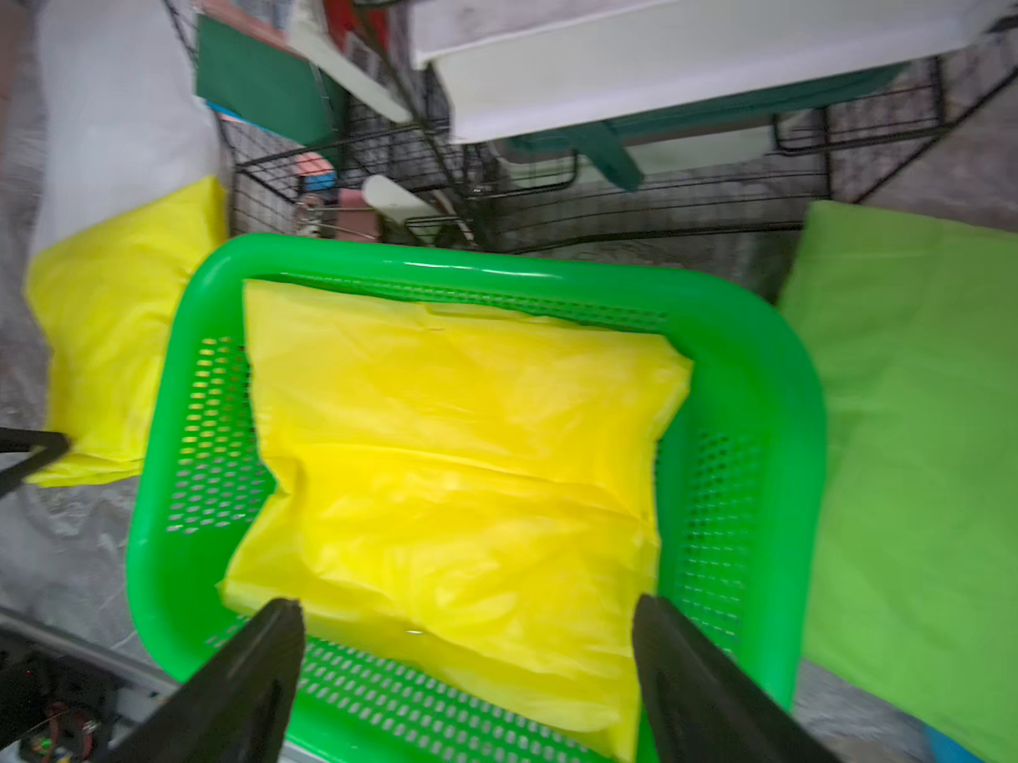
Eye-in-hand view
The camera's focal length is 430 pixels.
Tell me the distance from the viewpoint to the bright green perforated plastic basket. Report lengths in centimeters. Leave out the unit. 21.1
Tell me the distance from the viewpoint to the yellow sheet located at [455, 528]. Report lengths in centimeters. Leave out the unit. 26.6
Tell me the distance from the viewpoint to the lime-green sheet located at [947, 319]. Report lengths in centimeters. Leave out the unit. 20.3
